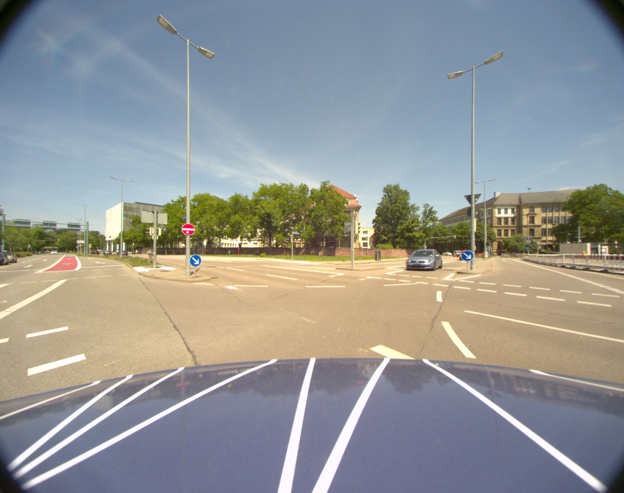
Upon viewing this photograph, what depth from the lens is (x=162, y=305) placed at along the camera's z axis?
21.5 ft

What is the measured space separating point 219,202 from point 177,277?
4918 centimetres

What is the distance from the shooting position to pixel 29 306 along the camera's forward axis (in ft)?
22.5

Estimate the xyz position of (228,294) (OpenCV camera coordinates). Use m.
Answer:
(-3.06, 1.65, 7.95)

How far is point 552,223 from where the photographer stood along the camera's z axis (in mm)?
69834

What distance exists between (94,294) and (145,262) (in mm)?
14218

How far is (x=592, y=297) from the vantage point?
6703 mm

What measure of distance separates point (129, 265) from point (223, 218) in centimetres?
3707

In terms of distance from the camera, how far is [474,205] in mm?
12929

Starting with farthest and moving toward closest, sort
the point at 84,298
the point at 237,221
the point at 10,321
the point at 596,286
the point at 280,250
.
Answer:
1. the point at 280,250
2. the point at 237,221
3. the point at 596,286
4. the point at 84,298
5. the point at 10,321

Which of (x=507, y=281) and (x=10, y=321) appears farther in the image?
(x=507, y=281)

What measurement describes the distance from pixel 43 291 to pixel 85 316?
666 centimetres

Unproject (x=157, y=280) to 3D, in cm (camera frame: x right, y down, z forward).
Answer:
(-803, 162, 1129)

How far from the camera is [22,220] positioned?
41944 millimetres

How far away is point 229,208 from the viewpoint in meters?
57.2

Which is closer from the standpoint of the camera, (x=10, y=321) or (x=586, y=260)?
(x=10, y=321)

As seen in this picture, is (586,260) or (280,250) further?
(280,250)

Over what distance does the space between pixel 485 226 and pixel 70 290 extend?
101658mm

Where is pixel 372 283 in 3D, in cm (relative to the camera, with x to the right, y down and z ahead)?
(261, 151, 967)

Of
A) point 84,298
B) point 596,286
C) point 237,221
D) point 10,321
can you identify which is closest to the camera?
point 10,321

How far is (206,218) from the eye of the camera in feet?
183

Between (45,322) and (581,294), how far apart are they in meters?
15.3

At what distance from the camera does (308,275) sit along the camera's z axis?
1267 cm
